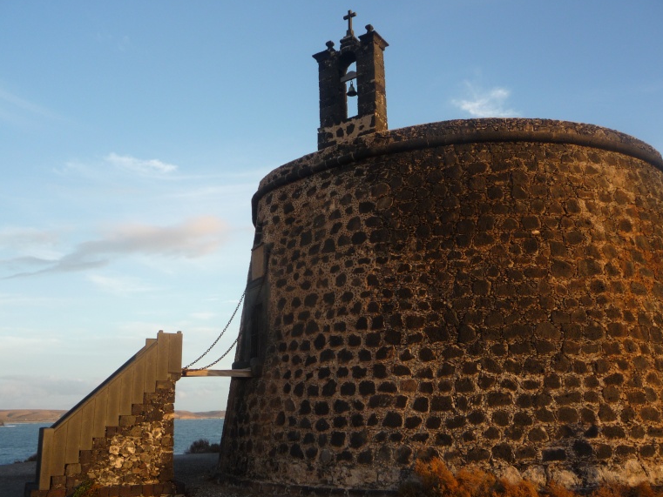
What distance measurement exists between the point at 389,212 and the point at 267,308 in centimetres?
283

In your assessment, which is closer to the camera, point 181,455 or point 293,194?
point 293,194

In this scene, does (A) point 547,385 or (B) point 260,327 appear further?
(B) point 260,327

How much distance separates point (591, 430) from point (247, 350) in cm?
591

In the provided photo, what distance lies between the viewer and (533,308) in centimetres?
826

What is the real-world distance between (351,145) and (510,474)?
17.7ft

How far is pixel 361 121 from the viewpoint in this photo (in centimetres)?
1089

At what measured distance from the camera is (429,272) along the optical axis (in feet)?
28.5

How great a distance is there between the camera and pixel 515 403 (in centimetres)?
783

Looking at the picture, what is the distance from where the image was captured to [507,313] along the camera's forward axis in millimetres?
8256

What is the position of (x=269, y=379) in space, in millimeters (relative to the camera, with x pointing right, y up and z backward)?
(-1012, -2139, -9835)

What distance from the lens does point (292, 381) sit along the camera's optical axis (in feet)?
30.8

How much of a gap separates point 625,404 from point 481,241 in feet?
9.38

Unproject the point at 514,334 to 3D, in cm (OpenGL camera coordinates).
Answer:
(248, -117, -815)

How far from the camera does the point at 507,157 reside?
9087 millimetres

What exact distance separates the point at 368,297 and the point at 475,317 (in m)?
1.59

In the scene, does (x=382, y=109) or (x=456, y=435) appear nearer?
(x=456, y=435)

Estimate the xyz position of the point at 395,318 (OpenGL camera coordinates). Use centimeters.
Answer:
(93, -100, -863)

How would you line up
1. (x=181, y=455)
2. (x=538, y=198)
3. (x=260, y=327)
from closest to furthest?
1. (x=538, y=198)
2. (x=260, y=327)
3. (x=181, y=455)

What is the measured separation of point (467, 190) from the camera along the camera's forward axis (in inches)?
353

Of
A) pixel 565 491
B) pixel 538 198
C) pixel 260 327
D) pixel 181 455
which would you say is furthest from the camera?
pixel 181 455

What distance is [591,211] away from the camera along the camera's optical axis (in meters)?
8.98

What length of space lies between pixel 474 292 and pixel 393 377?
5.37 ft
